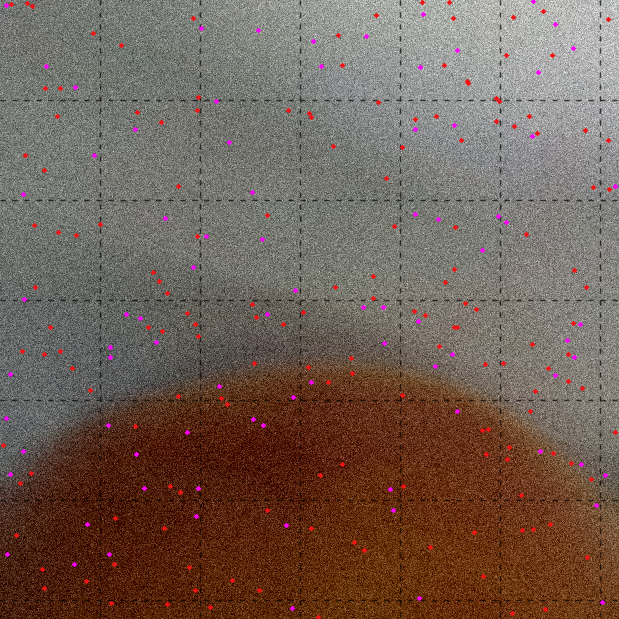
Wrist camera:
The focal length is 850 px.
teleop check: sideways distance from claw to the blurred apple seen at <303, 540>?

left 0.7cm

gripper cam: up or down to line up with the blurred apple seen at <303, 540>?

up

